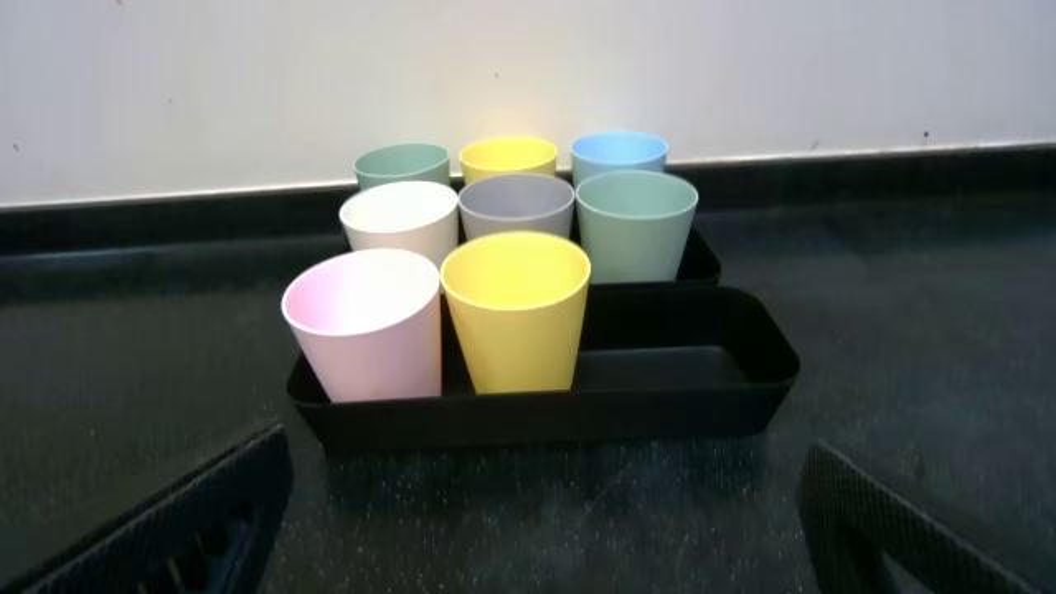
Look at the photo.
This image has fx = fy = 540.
the yellow cup at pixel (515,274) how wide
Answer in centimetres. Answer: 6.4
need width of the pink cup at pixel (360,302)
Answer in centimetres. Answer: 6.9
